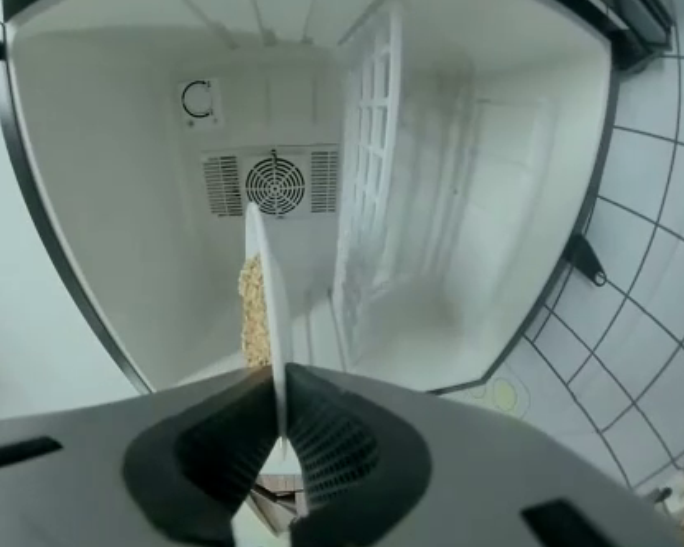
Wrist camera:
| the point at (96, 256) compared to the point at (305, 320), nearer | The point at (96, 256). |
| the point at (271, 112) vs the point at (460, 328) nearer camera | The point at (271, 112). |
| farther one between the point at (435, 262) and the point at (121, 37) | The point at (435, 262). |
| the point at (211, 261) distance from lens | 0.368 metres. |
